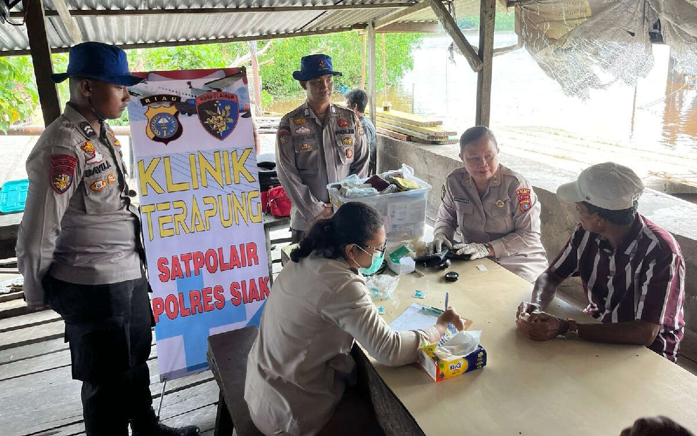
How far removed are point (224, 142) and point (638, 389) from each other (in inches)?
98.8

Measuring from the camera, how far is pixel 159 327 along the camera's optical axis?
298 centimetres

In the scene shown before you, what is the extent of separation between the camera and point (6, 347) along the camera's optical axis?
3.46 m

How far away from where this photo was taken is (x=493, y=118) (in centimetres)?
1027

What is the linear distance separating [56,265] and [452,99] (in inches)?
437

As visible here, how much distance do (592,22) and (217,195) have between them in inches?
104

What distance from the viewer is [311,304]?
1.58m

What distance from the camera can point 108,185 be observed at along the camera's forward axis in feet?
6.84

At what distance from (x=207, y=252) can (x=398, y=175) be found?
133 cm

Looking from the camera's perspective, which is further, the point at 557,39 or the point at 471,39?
the point at 471,39

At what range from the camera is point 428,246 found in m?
2.60

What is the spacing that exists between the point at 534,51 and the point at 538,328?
2730 millimetres

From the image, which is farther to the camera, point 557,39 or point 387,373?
point 557,39

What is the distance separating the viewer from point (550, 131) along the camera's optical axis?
816 centimetres

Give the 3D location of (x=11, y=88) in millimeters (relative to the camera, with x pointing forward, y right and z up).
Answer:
(5008, -3589, 1384)

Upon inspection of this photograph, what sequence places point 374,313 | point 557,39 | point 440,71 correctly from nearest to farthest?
point 374,313 < point 557,39 < point 440,71

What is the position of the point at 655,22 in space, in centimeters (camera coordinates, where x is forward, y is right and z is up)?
(274, 179, 114)

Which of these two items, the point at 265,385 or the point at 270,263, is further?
the point at 270,263

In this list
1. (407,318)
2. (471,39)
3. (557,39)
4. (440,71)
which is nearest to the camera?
(407,318)

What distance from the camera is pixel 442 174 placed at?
4953 millimetres

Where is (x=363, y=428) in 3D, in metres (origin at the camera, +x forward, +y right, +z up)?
(1.70, 0.05, -0.76)

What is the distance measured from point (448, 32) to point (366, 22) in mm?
2335

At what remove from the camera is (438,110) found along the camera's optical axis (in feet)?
41.6
